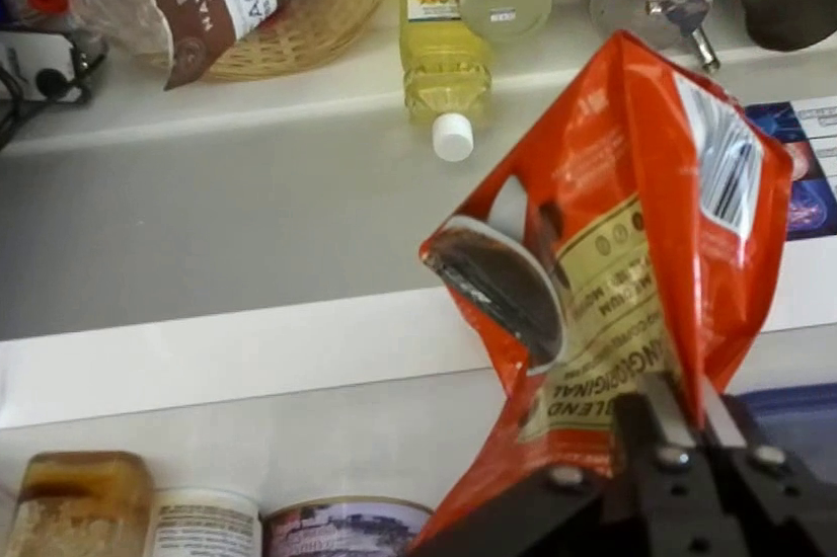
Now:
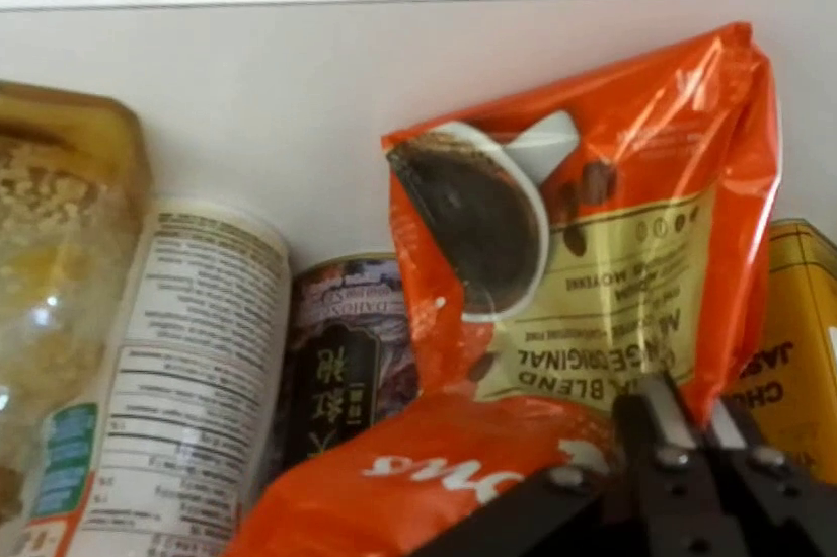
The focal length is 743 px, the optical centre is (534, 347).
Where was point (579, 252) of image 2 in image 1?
hidden
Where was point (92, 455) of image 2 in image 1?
out of view
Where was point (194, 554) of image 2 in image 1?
out of view
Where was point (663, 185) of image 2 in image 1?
hidden
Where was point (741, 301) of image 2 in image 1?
moved
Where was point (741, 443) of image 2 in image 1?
on the gripper
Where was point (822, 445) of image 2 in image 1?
out of view
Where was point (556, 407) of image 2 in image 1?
out of view
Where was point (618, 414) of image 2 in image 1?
on the gripper
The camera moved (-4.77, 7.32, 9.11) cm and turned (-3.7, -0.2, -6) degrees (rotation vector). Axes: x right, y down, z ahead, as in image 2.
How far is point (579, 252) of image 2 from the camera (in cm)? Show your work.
Match in image 1: hidden, so can't triangulate
Depth by eye ≈ 16.9 cm
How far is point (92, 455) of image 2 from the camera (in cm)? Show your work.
Match in image 1: out of view, so can't triangulate
Depth by eye ≈ 19.5 cm
